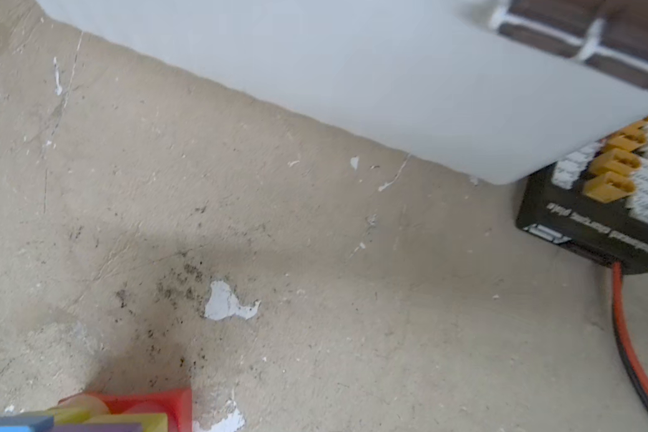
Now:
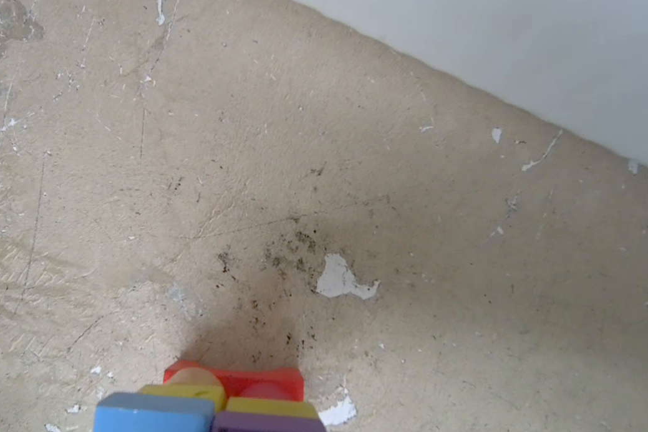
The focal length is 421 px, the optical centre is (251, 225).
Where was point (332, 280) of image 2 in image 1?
[218, 304]
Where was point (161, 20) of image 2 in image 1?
[59, 91]
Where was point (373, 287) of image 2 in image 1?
[254, 307]
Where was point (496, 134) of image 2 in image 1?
[354, 162]
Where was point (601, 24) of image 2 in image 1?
[381, 73]
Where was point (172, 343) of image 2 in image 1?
[77, 376]
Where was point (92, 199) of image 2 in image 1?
[2, 254]
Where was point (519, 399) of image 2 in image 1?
[388, 395]
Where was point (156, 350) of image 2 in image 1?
[63, 384]
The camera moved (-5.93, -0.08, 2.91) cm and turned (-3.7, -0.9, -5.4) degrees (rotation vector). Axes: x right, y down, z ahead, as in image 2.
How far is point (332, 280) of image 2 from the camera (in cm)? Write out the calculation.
In image 1: (218, 304)
Lens distortion: small
Corrected for the turn = (218, 304) rotated by (3.7, 0.9, 5.4) degrees = (219, 273)
Disparity in x = 219 - 332 = -113 px
Pixels from centre = 219 - 251 = -32 px
Depth = (focal length * move right - pixels from centre * move ahead) / disparity = (421 * (-5.93) - (-32) * 2.91) / (-113) = (-2496.53 - (-93.12)) / (-113) = -2403.41 / (-113) = 21.3 cm
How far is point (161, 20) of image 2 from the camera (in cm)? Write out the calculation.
In image 1: (59, 91)
Lens distortion: small, but non-square pixels can throw off triangulation
Estimated depth ≈ 23.6 cm
